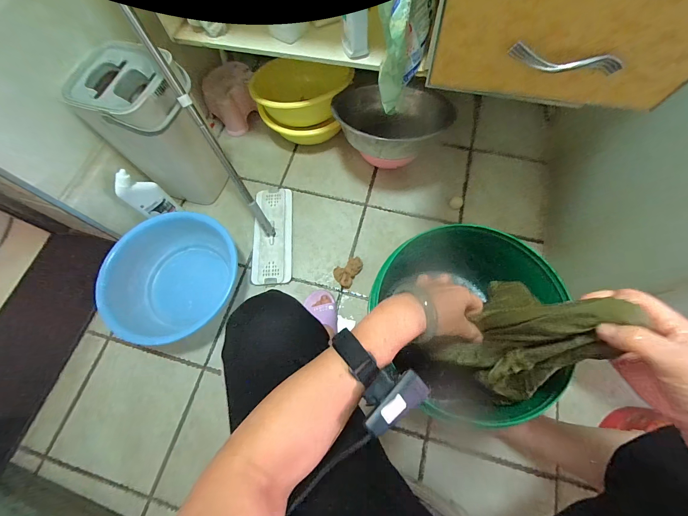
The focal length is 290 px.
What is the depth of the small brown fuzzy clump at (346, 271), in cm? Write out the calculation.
Endpoints: (336, 281), (362, 262)
Actual size ≈ 9.7 cm
Size in the image = sqrt((362 - 336)^2 + (281 - 262)^2) = 32 px
Distance from the camera = focal length * actual size / size in the image = 290 * 9.7 / 32 = 87.9 cm
